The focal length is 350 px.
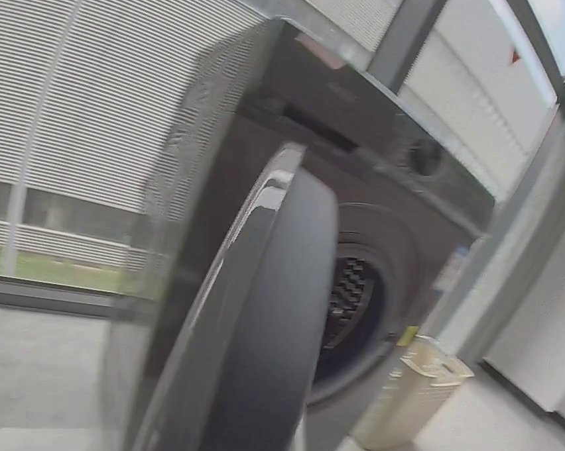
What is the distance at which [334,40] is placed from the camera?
1206 millimetres

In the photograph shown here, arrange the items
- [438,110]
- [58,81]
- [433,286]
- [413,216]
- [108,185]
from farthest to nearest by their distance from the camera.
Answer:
[438,110] → [108,185] → [58,81] → [433,286] → [413,216]

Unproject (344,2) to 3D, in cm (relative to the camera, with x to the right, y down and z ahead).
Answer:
(20.7, -81.5, 117.0)

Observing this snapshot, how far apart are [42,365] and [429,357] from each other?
1.321m

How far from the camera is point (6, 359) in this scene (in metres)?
0.711

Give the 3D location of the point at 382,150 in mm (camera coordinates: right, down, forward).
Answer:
(136, -108, 474)

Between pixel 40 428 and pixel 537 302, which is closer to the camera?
pixel 40 428

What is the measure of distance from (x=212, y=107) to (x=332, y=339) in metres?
0.519

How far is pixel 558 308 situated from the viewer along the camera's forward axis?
205.0cm

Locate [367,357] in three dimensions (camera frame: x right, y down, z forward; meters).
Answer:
(0.179, 0.274, 0.674)

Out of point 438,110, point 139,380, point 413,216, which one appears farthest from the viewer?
point 438,110

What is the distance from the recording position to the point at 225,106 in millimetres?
397

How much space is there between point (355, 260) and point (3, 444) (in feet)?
2.659

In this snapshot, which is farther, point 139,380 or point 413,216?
point 413,216

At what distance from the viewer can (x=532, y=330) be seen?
2.153 metres

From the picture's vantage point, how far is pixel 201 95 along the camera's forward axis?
20.20 inches

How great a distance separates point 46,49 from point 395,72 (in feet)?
3.576

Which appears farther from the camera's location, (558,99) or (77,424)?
(558,99)

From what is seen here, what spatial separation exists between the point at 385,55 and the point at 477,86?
2.075 feet

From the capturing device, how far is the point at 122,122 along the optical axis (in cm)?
100.3

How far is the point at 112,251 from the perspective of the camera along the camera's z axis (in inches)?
43.95

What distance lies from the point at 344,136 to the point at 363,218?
14.0 cm

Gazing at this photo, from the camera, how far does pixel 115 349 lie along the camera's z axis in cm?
62.5
